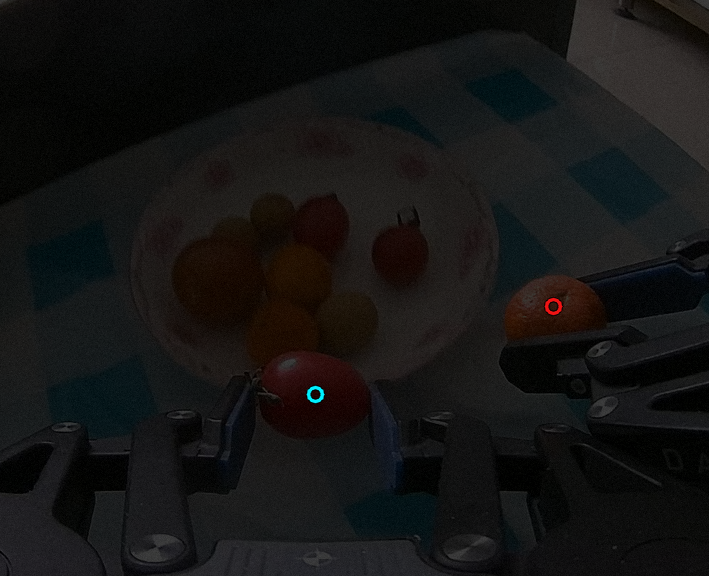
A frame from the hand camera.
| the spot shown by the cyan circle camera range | 5.6 in. |
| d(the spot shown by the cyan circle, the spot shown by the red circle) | 3.3 in. |
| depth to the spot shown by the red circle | 6.5 in. |
